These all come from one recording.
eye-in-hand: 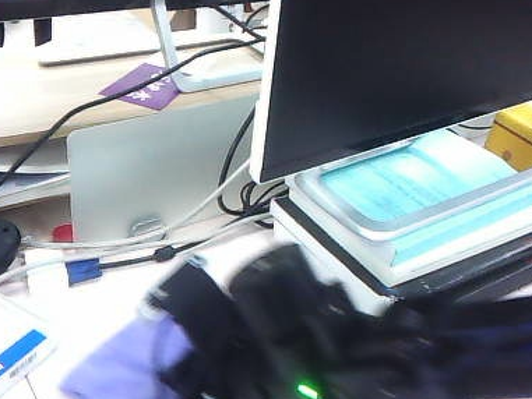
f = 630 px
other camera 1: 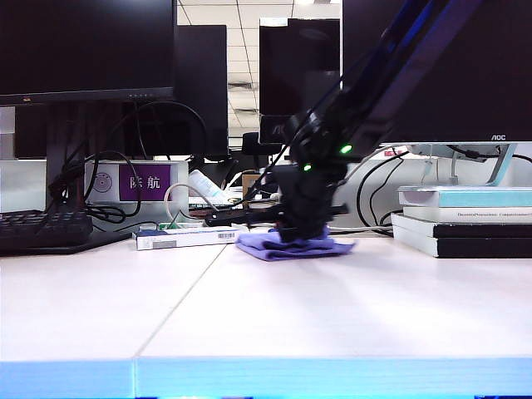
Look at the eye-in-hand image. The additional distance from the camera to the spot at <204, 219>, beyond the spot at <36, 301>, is 13.6 cm.
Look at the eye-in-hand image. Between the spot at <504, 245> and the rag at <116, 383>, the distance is 45.6 cm.
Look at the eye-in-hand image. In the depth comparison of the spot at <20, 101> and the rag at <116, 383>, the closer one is the rag at <116, 383>.
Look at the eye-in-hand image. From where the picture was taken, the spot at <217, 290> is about 50.3 cm away.
